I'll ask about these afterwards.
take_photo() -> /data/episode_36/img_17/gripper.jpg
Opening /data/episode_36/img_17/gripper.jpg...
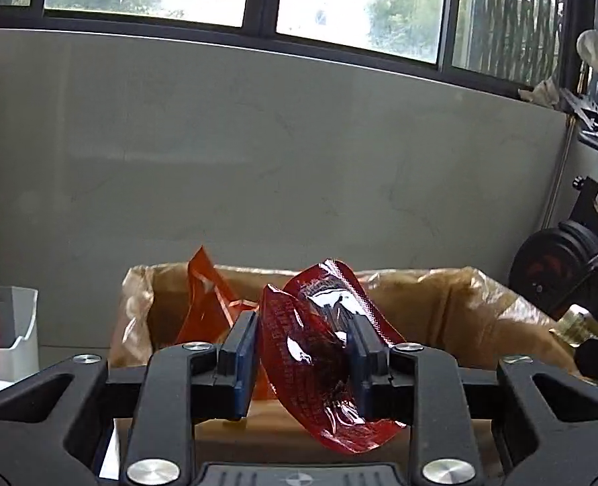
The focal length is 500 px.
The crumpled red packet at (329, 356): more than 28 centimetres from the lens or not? No
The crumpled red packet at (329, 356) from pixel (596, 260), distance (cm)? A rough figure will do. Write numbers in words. One hundred sixty-six centimetres
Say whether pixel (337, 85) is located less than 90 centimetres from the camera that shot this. No
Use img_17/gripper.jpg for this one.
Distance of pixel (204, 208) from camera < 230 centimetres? Yes
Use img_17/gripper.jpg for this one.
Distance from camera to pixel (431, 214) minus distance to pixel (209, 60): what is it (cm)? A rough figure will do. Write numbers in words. Forty-two centimetres
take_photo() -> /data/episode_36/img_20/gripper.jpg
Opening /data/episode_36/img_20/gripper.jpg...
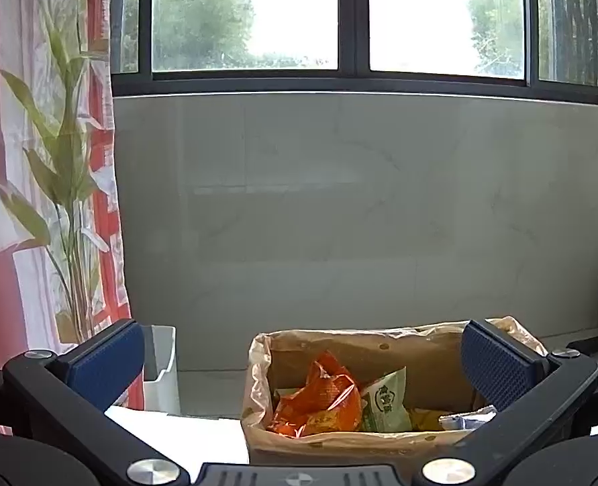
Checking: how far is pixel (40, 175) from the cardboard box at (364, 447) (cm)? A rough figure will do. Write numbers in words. Fifty-three centimetres
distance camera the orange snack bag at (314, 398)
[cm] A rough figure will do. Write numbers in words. Forty-two centimetres
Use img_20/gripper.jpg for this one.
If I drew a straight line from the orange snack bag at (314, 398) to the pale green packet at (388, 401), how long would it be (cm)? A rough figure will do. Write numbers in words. Ten centimetres
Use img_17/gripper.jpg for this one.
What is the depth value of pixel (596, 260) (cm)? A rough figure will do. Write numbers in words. One hundred forty-seven centimetres
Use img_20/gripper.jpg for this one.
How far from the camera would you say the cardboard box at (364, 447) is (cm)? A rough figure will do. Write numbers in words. Thirty-six centimetres
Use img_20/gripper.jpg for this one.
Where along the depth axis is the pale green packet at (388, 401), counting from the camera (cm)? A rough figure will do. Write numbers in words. Forty-eight centimetres
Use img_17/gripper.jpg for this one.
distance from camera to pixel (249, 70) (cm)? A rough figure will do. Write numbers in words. One hundred forty-two centimetres
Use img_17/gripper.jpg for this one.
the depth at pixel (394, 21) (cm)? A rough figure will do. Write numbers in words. One hundred sixty-seven centimetres
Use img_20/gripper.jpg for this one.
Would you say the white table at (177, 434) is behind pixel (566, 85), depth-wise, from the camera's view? No
